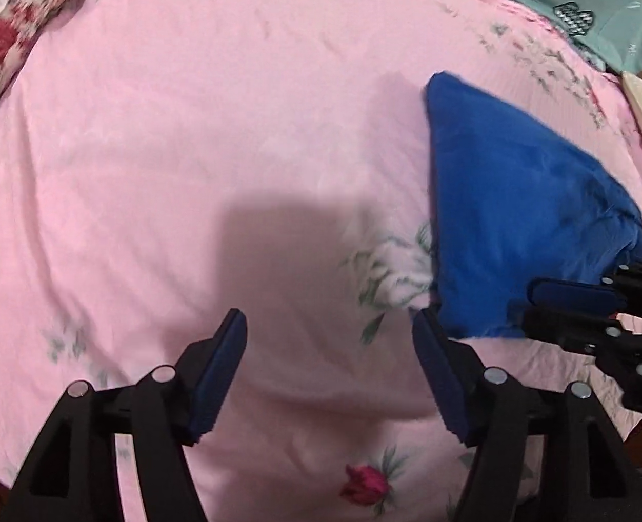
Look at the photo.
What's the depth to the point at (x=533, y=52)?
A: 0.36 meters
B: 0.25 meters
A
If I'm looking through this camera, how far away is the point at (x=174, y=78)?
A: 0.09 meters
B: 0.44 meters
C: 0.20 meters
C
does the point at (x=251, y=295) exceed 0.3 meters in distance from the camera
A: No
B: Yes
A
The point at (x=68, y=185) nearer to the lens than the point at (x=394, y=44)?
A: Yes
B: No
A
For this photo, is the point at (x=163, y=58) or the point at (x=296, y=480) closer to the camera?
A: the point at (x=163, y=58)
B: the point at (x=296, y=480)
B
